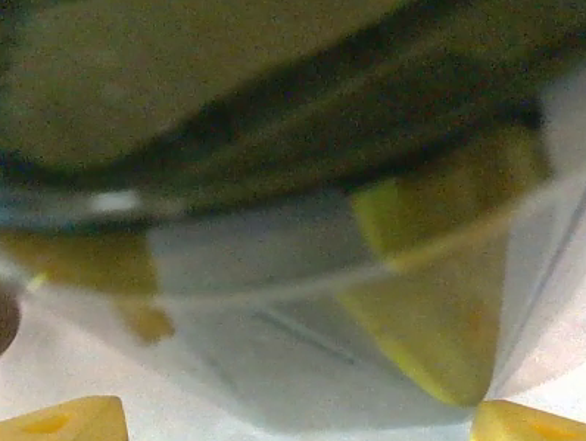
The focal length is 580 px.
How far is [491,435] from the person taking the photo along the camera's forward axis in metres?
0.085

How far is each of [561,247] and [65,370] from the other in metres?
0.108

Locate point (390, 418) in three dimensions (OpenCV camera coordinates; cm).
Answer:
(1.8, 3.7, 10.8)

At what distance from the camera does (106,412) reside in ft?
0.281

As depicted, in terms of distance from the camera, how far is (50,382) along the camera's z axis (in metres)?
0.128

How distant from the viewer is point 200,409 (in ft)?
0.386

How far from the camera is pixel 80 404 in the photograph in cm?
8.6

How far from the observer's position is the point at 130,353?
12.6cm

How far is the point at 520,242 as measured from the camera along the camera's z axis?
0.114 metres

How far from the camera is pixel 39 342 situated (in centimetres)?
13.3

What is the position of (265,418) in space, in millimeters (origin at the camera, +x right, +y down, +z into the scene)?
(-5, 39, 114)

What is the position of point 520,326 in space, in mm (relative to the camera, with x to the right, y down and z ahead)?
(43, 20, 109)

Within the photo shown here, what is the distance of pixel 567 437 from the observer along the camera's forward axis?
0.077m
